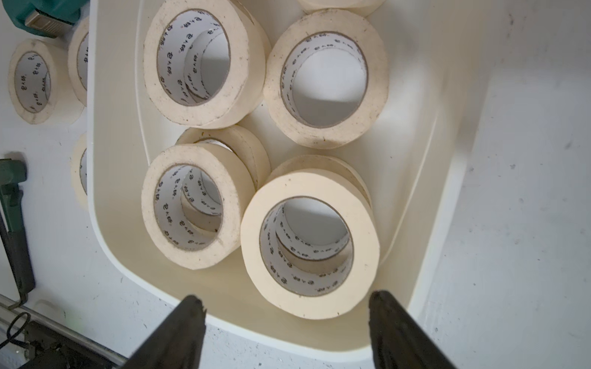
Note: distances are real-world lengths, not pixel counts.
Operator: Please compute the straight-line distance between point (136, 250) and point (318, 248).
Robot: It's about 0.195 m.
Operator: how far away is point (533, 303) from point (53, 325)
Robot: Just about 0.666 m.
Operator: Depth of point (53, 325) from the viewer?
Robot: It's roughly 0.418 m from the lens.
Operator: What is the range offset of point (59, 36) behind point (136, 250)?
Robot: My estimate is 0.075 m.
